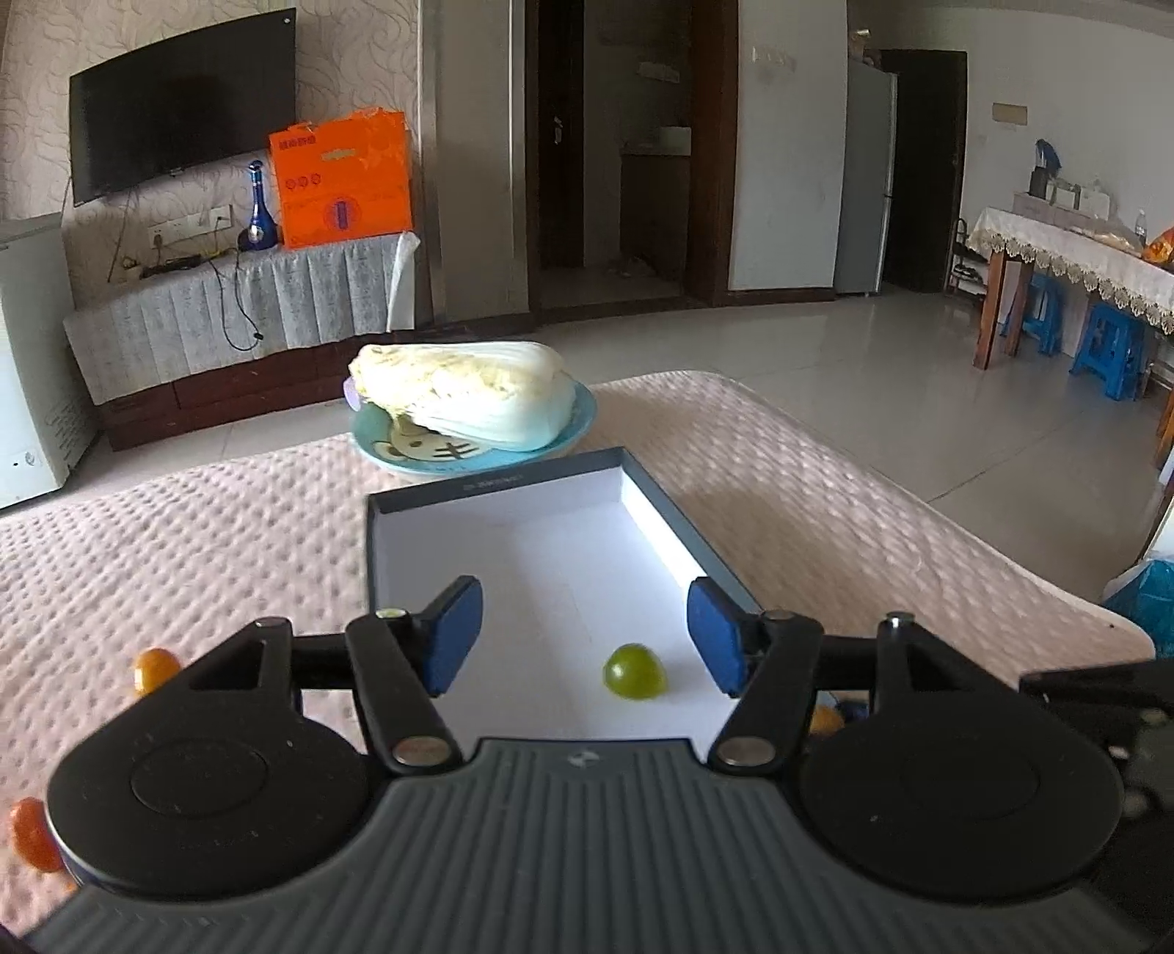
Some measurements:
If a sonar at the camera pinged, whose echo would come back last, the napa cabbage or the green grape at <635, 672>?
the napa cabbage
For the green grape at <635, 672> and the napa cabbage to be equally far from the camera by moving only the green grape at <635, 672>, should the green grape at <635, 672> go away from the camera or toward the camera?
away from the camera
